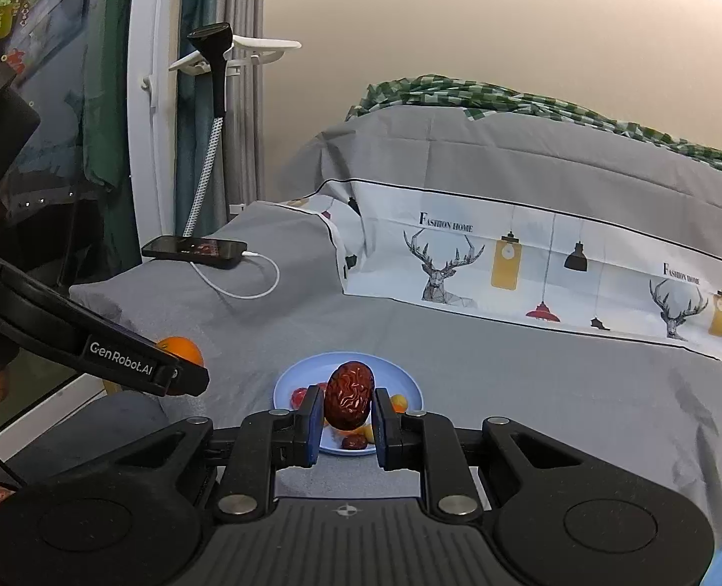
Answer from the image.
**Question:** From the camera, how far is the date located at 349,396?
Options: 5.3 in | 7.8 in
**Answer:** 5.3 in

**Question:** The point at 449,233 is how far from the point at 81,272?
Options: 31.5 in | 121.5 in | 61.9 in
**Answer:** 61.9 in

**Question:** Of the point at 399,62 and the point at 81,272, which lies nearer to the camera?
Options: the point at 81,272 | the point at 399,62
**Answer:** the point at 399,62

